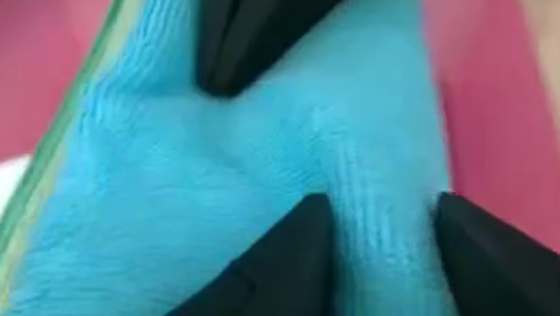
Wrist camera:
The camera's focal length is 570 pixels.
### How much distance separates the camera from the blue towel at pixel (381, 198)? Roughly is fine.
4 in

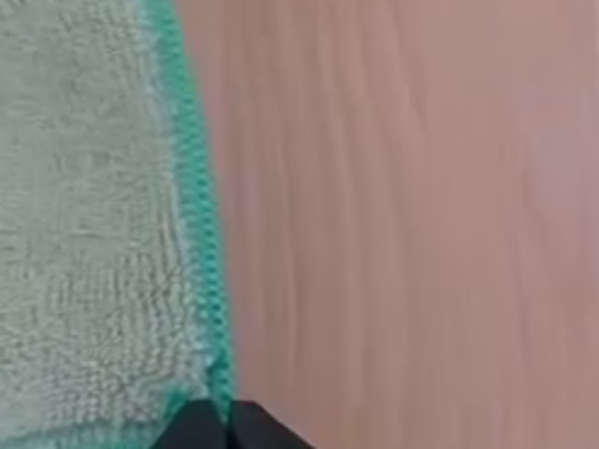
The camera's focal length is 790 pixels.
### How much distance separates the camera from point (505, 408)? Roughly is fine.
7 in

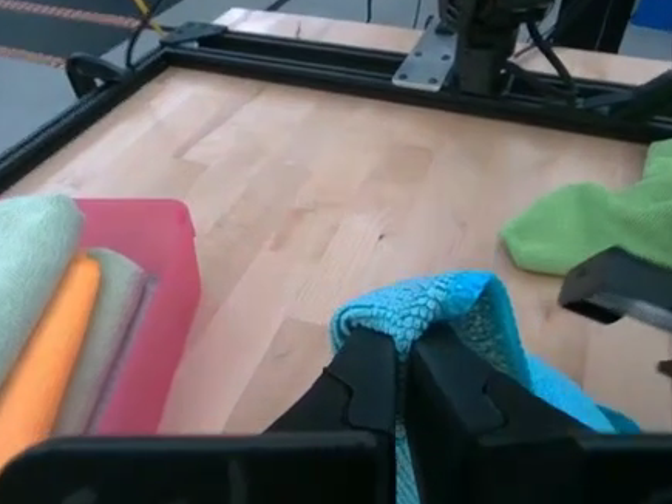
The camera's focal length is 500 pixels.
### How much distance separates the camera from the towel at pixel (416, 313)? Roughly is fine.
4 in

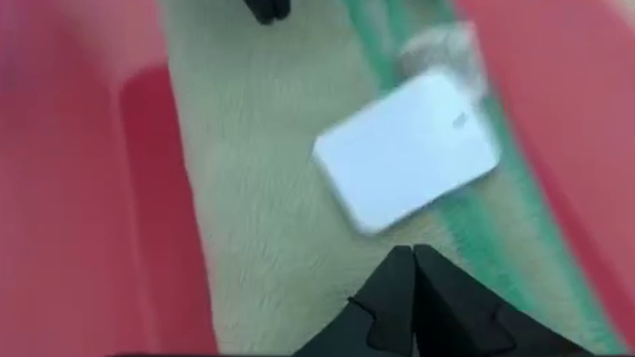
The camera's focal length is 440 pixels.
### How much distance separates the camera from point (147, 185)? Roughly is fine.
7 in

